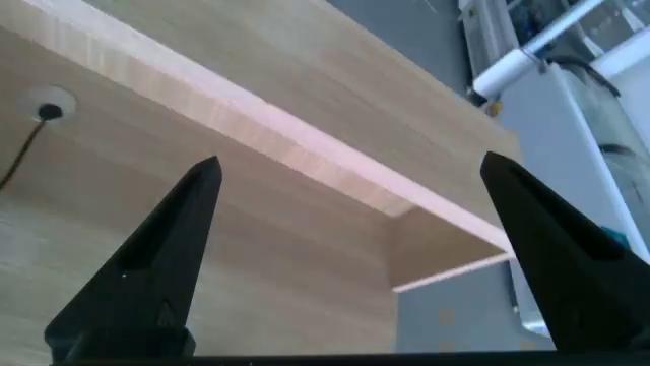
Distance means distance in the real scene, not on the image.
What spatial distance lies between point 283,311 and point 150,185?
258mm

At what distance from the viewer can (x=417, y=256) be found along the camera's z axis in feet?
1.85

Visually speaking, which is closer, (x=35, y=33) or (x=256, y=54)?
(x=256, y=54)

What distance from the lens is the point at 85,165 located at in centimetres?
41.8

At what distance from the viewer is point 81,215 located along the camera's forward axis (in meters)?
0.39

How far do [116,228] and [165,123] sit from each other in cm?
17.3

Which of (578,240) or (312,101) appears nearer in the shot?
(578,240)

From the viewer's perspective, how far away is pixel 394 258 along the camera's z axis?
2.029 ft

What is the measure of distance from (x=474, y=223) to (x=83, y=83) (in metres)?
0.55

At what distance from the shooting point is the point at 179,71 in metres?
0.25

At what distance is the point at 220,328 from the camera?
1.390ft

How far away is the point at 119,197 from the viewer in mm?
422

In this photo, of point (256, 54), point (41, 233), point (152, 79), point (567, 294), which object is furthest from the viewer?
point (152, 79)

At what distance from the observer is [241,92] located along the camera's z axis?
0.847 ft

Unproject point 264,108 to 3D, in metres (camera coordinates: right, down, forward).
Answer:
(-0.049, -0.060, 0.272)

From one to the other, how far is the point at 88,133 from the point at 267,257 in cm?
29.6

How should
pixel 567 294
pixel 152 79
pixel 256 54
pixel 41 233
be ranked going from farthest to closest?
pixel 152 79
pixel 41 233
pixel 256 54
pixel 567 294

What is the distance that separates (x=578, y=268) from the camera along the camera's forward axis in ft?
0.25

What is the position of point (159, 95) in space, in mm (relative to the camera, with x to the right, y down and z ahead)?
(-245, -129, 492)

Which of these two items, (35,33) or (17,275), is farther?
(35,33)

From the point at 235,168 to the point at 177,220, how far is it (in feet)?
1.51

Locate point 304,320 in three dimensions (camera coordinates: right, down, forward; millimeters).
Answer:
(-29, 207, 491)

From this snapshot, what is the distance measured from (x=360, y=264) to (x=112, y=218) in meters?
0.39
